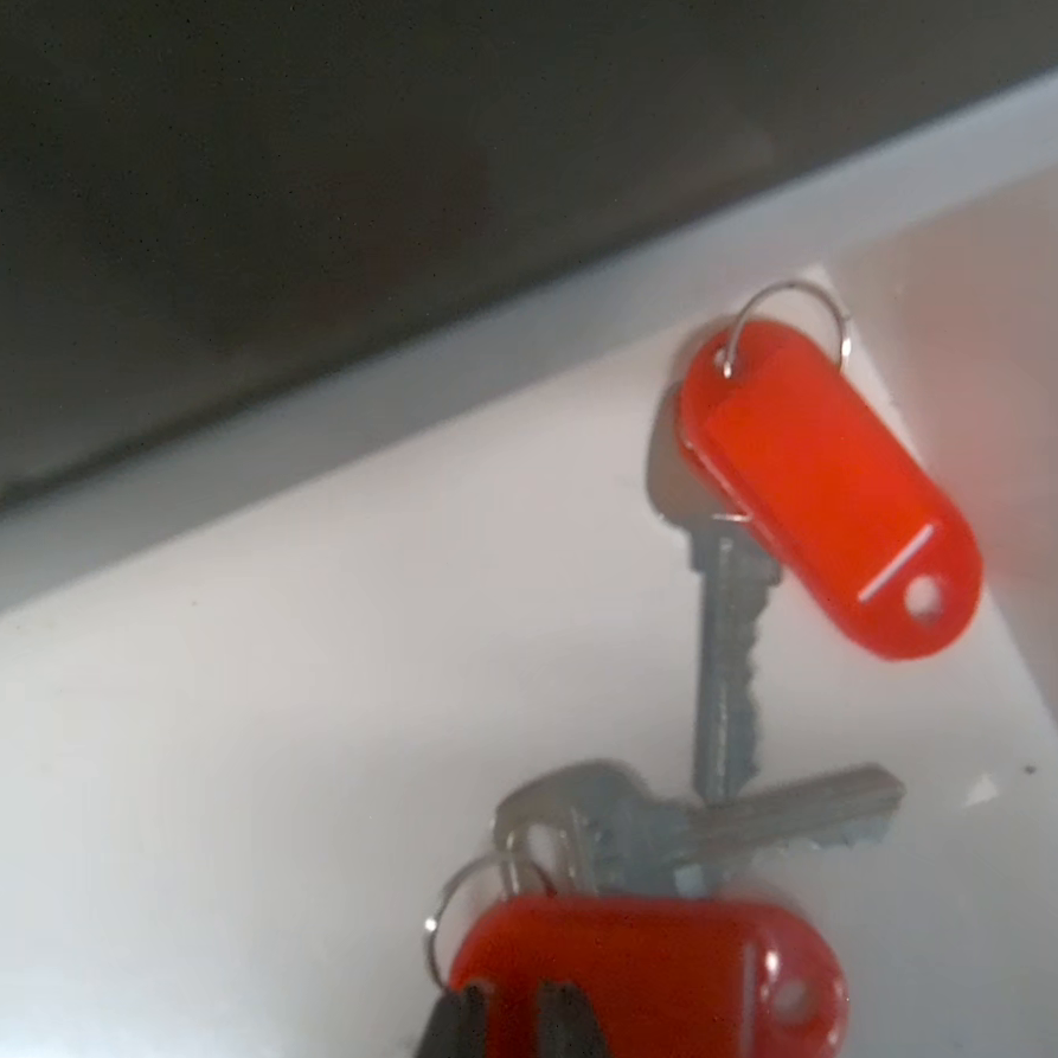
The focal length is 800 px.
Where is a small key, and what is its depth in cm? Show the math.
Position in the image: (634, 844)
Endpoints: (495, 826), (882, 832)
Apparent size = sqrt((882 - 495)^2 + (832 - 826)^2) = 387 px
Real size ≈ 5.4 cm
Distance = focal length * real size / apparent size = 800 * 5.4 / 387 = 11.2 cm
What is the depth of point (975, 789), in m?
0.113
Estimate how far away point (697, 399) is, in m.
0.112
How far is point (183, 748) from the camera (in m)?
0.113
